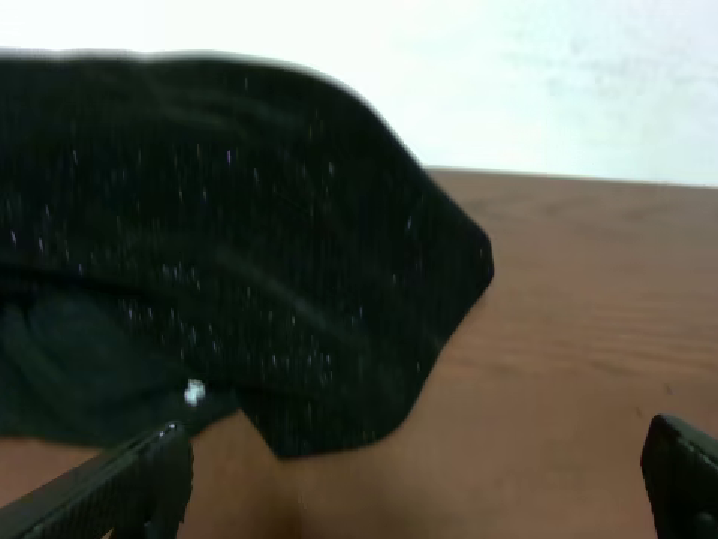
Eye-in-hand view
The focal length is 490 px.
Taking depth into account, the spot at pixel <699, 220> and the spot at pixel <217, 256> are 22.1 inches apart.
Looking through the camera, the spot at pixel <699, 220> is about 21.7 inches away.
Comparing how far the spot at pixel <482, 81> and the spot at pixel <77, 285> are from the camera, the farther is the spot at pixel <482, 81>.
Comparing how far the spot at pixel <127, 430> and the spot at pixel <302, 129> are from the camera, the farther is the spot at pixel <302, 129>.
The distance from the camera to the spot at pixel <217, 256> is 11.4 inches.
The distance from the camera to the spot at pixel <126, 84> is 13.0 inches.
